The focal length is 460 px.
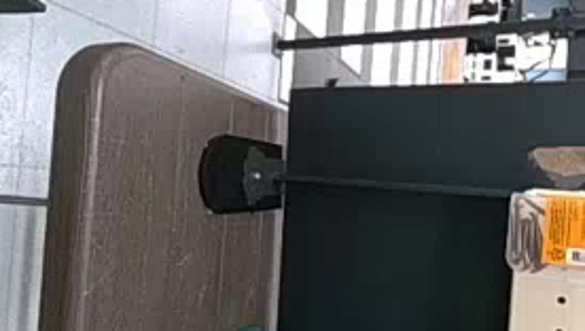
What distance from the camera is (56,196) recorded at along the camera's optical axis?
0.988 ft

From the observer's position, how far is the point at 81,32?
110.9 centimetres

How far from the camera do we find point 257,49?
1830 mm

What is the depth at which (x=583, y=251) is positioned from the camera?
0.342m

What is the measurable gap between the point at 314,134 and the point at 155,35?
0.924 meters

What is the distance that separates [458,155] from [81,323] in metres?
0.405

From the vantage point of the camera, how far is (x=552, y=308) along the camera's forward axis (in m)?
0.423

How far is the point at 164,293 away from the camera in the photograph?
38.6 cm

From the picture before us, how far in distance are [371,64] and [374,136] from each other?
2448mm

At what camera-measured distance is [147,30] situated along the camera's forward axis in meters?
1.298

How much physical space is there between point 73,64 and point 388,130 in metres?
0.354

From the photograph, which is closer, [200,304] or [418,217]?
[200,304]

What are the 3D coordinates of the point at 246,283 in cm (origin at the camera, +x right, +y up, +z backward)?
(-5.2, -13.4, -51.5)

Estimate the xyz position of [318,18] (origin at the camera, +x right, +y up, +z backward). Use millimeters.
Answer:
(120, 693, -2187)

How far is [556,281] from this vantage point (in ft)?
1.389

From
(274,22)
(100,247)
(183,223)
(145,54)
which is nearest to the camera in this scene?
(100,247)

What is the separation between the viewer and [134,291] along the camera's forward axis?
1.154ft

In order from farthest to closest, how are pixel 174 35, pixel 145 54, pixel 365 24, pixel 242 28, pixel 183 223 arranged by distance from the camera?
pixel 365 24, pixel 242 28, pixel 174 35, pixel 183 223, pixel 145 54

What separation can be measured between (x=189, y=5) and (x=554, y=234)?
133.9 cm

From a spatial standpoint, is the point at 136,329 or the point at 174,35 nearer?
the point at 136,329

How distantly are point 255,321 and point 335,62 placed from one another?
206.3cm

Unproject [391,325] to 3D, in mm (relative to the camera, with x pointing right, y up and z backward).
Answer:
(111, -182, -521)

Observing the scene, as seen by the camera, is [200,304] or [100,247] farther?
[200,304]
